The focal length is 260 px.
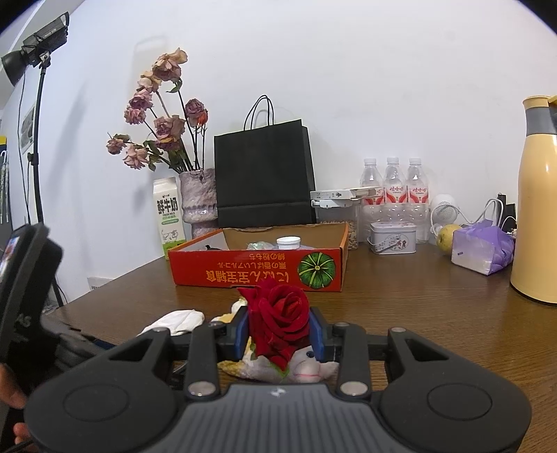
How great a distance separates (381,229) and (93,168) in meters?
1.215

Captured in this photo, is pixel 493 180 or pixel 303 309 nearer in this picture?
pixel 303 309

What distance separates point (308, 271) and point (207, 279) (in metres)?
0.188

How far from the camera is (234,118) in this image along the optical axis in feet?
2.335

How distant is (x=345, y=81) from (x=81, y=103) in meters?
1.271

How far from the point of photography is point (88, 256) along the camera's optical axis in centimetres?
108.9

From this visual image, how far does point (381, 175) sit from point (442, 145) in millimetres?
206

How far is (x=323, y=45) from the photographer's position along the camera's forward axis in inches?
22.63

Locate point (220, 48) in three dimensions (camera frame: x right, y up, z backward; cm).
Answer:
(-19.8, 67.7, -65.2)

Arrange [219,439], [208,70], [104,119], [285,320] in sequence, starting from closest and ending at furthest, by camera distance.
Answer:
[219,439] < [285,320] < [208,70] < [104,119]

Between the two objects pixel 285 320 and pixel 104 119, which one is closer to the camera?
pixel 285 320

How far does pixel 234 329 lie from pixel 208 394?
0.050 m

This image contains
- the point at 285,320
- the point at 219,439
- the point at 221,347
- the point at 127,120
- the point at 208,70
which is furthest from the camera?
the point at 208,70

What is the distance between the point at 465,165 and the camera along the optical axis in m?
0.557

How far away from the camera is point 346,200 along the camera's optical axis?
1.877ft

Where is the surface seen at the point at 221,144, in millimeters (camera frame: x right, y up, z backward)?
(-155, 284, -636)

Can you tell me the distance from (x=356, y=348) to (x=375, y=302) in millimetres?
294

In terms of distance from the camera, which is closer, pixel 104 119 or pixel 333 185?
pixel 333 185

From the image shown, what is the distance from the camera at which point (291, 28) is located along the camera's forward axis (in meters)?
0.579

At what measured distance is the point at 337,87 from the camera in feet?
1.989

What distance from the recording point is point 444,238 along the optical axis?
0.479 metres

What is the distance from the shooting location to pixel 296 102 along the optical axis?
2.138 ft

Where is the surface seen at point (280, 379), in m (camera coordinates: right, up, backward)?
(0.000, -0.101, -0.186)
